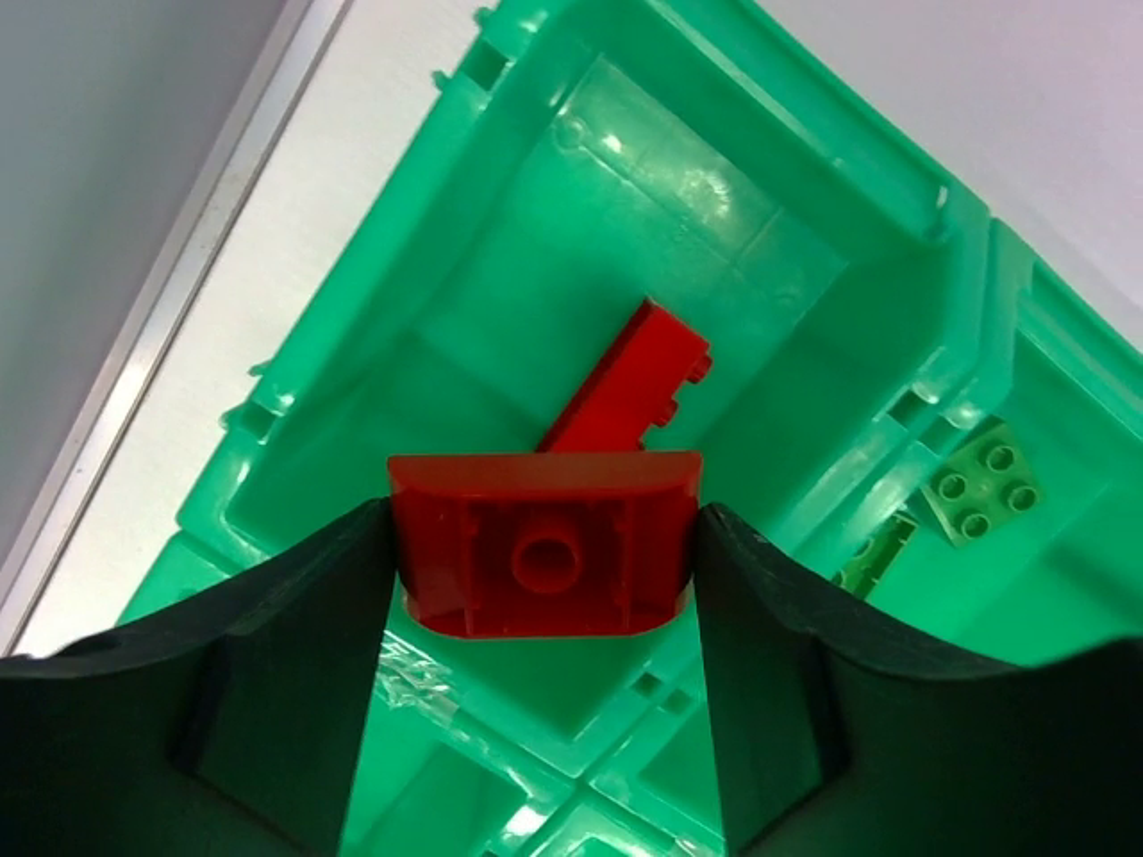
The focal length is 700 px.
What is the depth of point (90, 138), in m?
0.203
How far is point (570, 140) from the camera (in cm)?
20.5
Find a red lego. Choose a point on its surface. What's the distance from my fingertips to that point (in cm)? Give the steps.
Where the fingertips would meet: at (539, 519), depth ≈ 14.9 cm
Red lego: at (522, 545), depth ≈ 12.1 cm
Ahead = object depth - fingertip depth = 12.1 - 14.9 = -2.8 cm
Right of the fingertips ≈ -0.2 cm
Down from the fingertips ≈ 0.1 cm
Straight-line distance = sqrt(ahead^2 + right^2 + down^2) = sqrt((-2.8)^2 + (-0.2)^2 + 0.1^2) = 2.8 cm
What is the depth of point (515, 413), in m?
0.229
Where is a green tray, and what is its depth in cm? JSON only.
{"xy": [617, 152], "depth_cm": 20.6}
